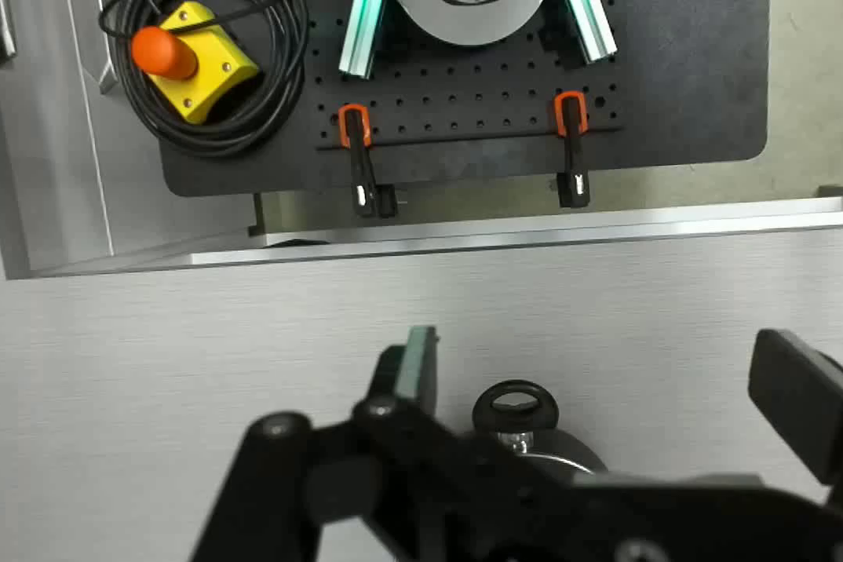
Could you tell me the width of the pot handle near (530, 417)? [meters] about 0.052 meters
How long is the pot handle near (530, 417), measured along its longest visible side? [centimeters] about 8.2 centimeters
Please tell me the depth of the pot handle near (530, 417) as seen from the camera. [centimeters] about 55.3 centimeters
